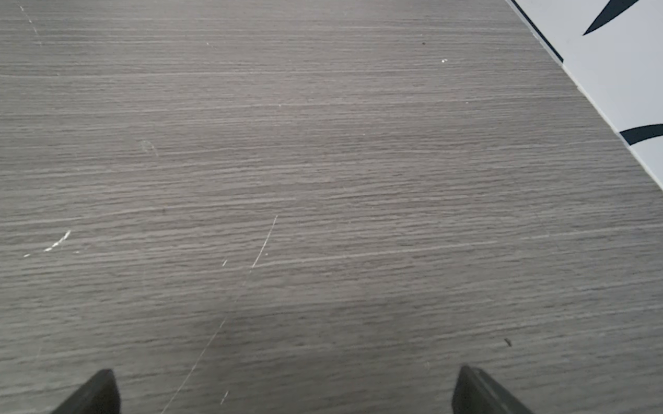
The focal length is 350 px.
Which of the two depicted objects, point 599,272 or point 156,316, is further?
point 599,272

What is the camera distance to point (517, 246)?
0.635ft

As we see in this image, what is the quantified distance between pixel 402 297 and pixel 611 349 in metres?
0.095

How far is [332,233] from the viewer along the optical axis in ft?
0.578

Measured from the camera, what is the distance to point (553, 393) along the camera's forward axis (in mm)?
157

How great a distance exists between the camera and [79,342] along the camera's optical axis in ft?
0.429

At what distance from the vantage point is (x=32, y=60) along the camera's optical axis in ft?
0.673

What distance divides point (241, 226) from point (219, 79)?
107 millimetres

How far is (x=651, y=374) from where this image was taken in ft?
0.558

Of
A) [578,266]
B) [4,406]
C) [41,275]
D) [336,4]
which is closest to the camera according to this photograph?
[4,406]

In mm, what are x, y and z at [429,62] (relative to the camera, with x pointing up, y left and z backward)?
(104, -73, -272)

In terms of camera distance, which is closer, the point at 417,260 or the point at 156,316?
the point at 156,316

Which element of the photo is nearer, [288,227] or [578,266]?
[288,227]

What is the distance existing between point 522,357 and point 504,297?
2.5cm

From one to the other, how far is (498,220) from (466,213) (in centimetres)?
1.8

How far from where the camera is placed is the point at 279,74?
23.5 cm

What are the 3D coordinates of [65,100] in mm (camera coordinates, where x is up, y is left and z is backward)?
(60, 160, -192)

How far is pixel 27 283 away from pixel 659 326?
0.285 meters

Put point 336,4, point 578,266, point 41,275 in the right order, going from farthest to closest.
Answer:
1. point 336,4
2. point 578,266
3. point 41,275

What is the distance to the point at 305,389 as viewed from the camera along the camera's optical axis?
5.46 inches

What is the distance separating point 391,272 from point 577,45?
0.341m

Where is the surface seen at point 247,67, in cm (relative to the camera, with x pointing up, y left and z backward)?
(9.1, 5.9, -23.3)

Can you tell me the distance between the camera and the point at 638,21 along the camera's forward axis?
316mm
